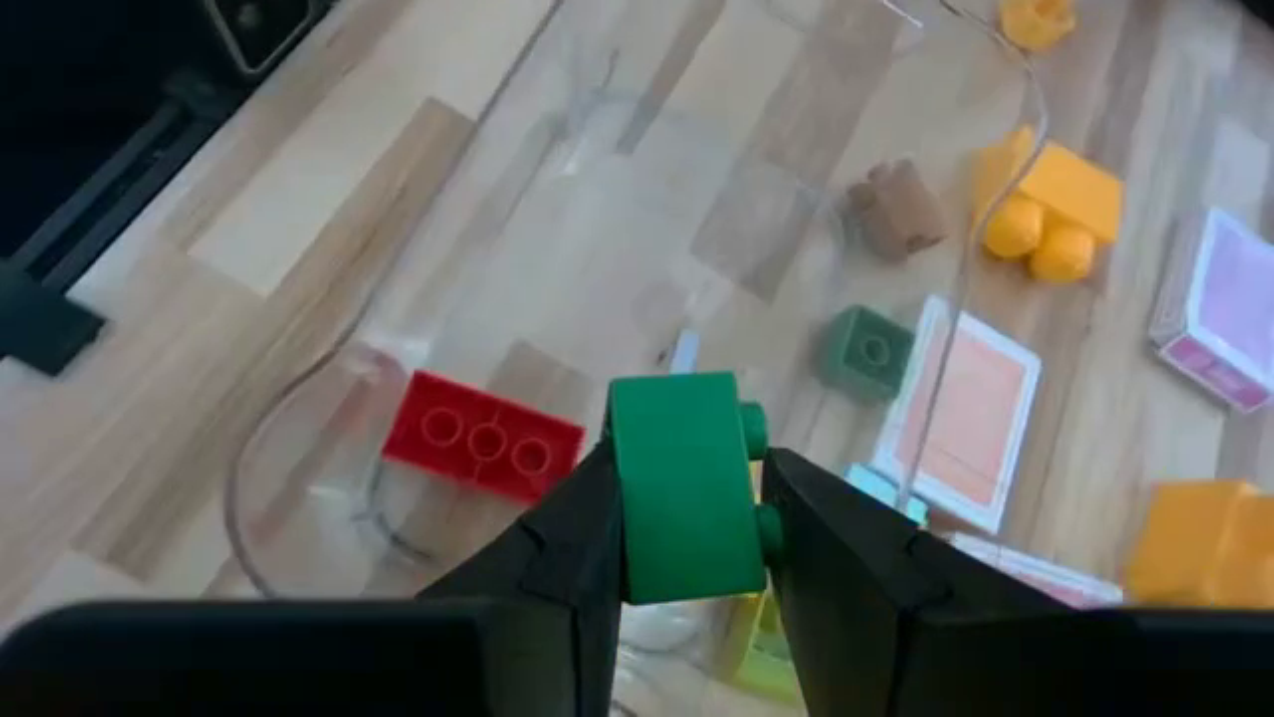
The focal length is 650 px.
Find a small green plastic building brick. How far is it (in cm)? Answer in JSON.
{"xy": [683, 488], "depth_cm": 8.9}
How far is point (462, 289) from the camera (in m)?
0.26
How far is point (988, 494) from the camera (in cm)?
28.4
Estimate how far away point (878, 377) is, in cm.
28.3
